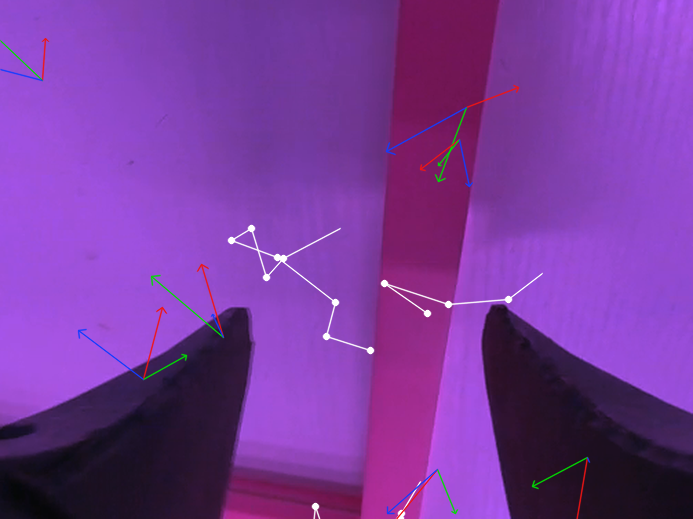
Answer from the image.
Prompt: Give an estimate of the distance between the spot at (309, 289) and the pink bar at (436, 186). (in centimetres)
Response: A string stretched from the spot at (309, 289) to the pink bar at (436, 186) would measure 5.8 cm.

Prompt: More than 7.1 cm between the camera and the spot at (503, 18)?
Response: yep

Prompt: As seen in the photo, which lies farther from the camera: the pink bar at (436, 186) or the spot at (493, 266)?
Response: Of the pink bar at (436, 186) and the spot at (493, 266), the one farther from the camera is the spot at (493, 266).

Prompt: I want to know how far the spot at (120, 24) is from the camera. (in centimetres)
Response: From the lens, the spot at (120, 24) is about 14.9 cm away.

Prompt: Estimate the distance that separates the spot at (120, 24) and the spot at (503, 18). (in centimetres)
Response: The vector from the spot at (120, 24) to the spot at (503, 18) has a length of 9.4 cm.

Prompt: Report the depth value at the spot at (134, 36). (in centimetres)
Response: The distance between the camera and the spot at (134, 36) comes out to 15.0 cm.

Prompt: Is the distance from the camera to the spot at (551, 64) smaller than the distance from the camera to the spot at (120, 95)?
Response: yep

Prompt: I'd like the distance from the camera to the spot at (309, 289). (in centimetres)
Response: By my estimate, the spot at (309, 289) is 18.1 cm from the camera.

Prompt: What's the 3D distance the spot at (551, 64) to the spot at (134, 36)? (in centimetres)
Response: The real-world distance between the spot at (551, 64) and the spot at (134, 36) is approximately 10.3 cm.

